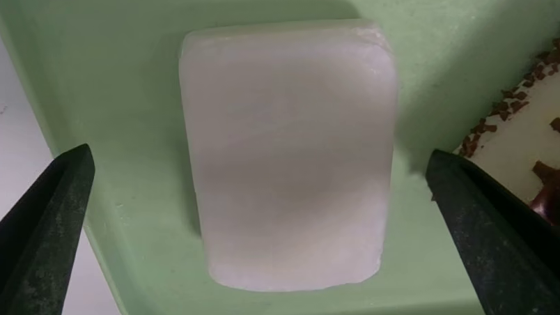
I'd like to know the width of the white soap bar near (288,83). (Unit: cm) 5.7 cm
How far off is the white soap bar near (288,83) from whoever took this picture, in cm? 11.9 cm
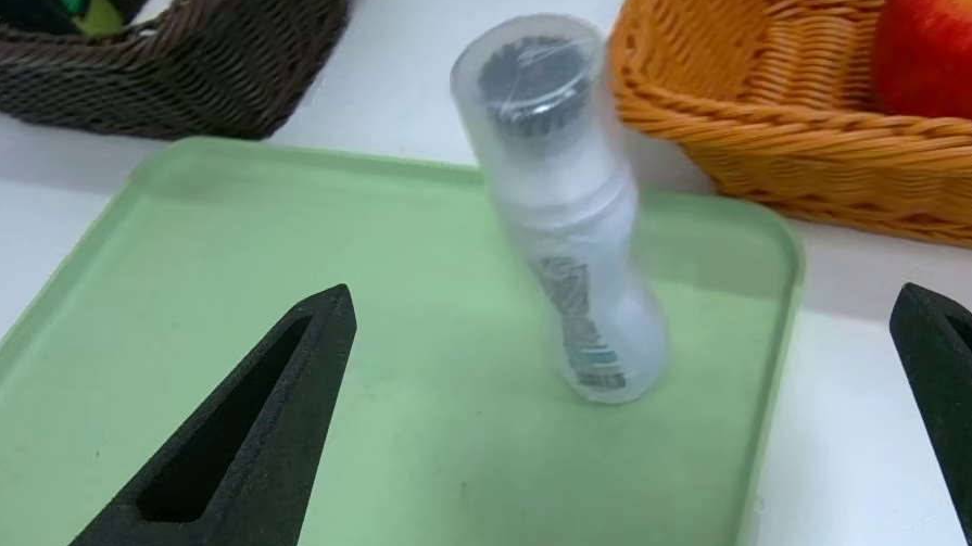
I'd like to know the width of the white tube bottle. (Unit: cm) 3.9 cm
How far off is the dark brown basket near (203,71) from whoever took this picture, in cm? 36.0 cm
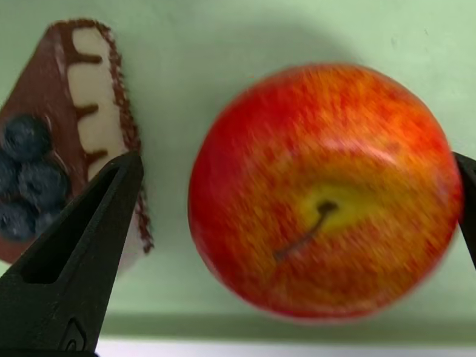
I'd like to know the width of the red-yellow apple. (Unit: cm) 6.9 cm
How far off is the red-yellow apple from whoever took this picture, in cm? 8.7 cm
